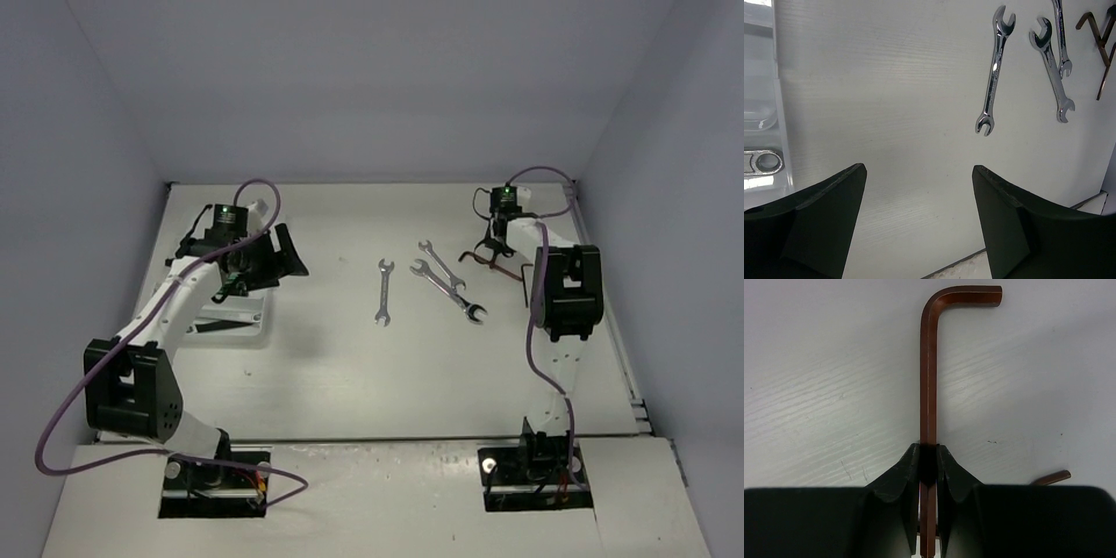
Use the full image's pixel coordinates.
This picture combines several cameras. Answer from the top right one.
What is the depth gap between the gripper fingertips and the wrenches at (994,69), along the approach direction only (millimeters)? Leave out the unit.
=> 211
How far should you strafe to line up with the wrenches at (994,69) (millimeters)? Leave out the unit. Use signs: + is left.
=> -102
